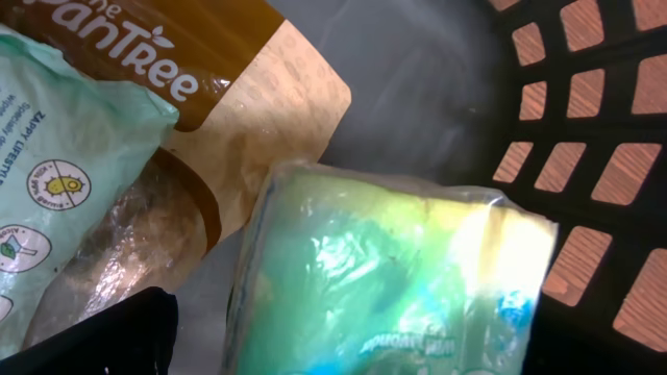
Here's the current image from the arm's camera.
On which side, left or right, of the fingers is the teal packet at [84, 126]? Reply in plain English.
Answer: Relative to the gripper, the teal packet at [84, 126] is on the left.
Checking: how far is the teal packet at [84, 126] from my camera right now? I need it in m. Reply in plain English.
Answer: In this image, the depth of the teal packet at [84, 126] is roughly 0.084 metres.
